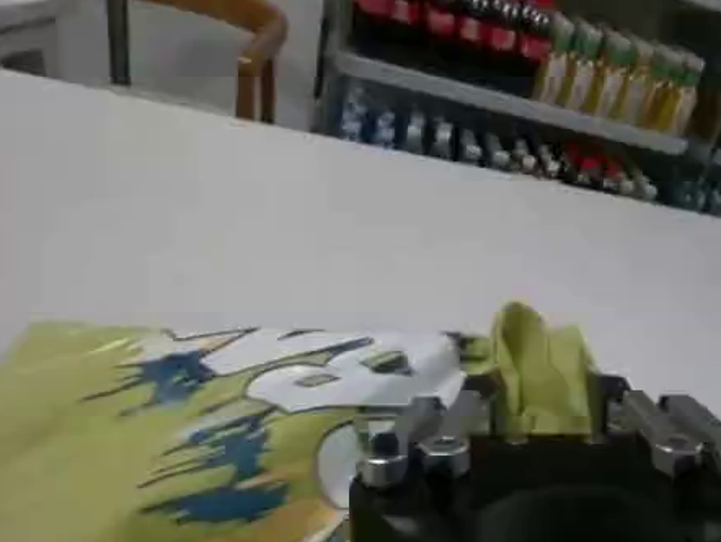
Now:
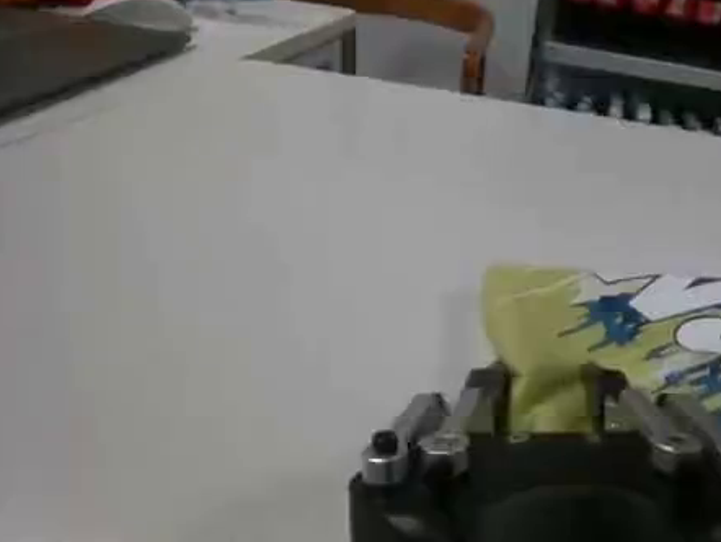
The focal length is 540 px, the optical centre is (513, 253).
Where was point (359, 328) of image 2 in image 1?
out of view
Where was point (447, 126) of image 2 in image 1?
[109, 148]
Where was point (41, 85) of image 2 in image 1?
out of view
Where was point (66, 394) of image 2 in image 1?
out of view
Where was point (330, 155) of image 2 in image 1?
out of view
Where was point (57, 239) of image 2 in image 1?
out of view
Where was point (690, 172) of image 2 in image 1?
[392, 207]
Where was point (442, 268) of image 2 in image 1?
out of view
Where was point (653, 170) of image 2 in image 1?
[350, 205]
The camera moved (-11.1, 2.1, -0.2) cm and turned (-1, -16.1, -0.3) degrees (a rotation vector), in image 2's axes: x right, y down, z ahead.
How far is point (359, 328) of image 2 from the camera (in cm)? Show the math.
In image 1: out of view, so can't triangulate
Depth ≈ 23.0 cm
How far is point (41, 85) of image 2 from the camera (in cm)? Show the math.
In image 1: out of view, so can't triangulate
Depth ≈ 37.4 cm
